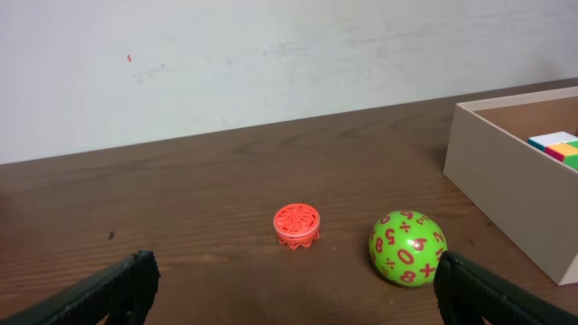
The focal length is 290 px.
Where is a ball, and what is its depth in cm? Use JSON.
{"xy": [408, 244], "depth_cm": 23.5}
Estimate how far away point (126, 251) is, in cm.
34.2
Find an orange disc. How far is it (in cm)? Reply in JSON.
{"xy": [295, 220], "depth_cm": 32.1}
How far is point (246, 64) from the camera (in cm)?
54.3
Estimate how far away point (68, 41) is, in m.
0.489
